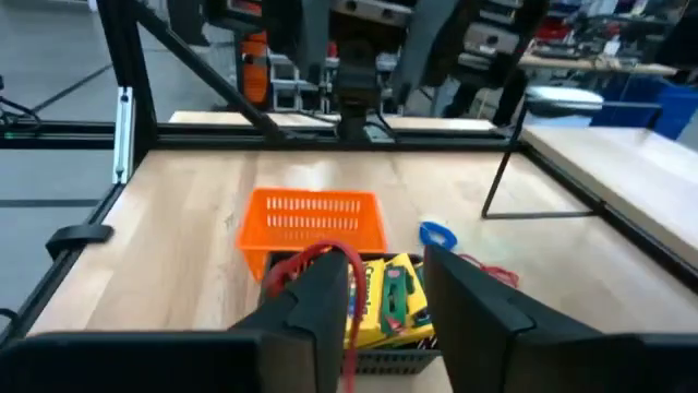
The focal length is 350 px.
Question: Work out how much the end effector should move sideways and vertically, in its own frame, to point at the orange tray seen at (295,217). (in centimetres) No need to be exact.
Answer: Left 8 centimetres and down 13 centimetres

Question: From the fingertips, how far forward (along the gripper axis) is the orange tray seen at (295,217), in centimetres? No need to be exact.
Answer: About 32 centimetres

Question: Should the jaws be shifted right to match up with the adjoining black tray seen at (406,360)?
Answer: Yes

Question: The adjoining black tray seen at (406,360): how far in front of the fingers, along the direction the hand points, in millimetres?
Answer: About 122 millimetres

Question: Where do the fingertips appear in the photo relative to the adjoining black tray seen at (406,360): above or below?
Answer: Above

